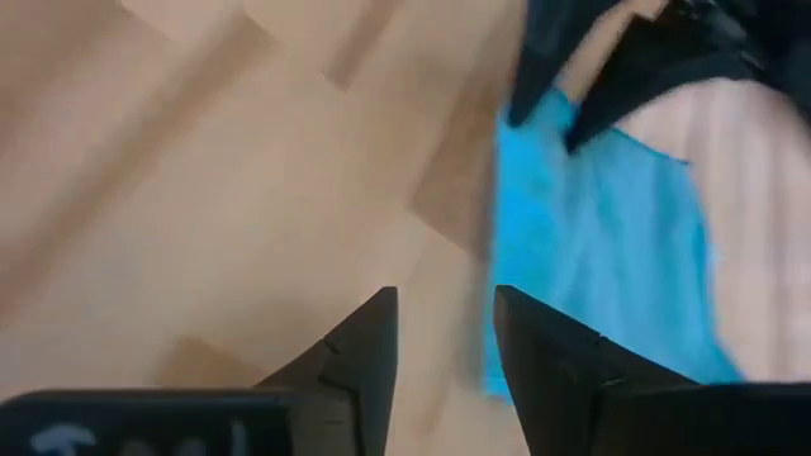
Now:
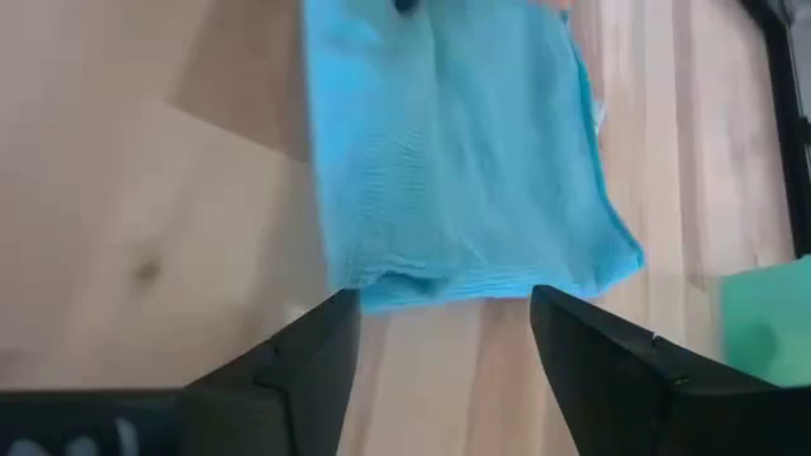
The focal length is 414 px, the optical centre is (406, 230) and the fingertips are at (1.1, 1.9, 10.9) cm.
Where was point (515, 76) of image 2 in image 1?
[644, 217]
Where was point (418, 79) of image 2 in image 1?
[581, 215]
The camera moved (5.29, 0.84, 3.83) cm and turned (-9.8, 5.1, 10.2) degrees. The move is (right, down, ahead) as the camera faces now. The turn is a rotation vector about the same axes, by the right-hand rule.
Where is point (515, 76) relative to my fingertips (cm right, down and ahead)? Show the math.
Match in image 1: (644, 217)
Lens distortion: small
Corrected for the turn = (644, 217) rotated by (9.8, -5.1, -10.2) degrees = (591, 109)
Shift in x = 591 - 515 = 76 px
Pixels from centre = 591 - 406 = 185 px
Depth = (focal length * move right - pixels from centre * move ahead) / shift = (414 * 5.29 - 185 * 3.83) / 76 = (2190.06 - 708.55) / 76 = 1481.51 / 76 = 19.5 cm
Right of the camera = (x - centre x) * depth / focal length = (515 - 406) * 19.5 / 414 = 5.1 cm
Down from the camera = (y - centre y) * depth / focal length = (76 - 230) * 19.5 / 414 = -7.3 cm
From the fingertips = (right, down, depth) - fingertips = (5.1, -7.3, 19.5) - (1.1, 1.9, 10.9) = (4.0, -9.2, 8.6) cm
Would the fingertips close on that exact spot? no
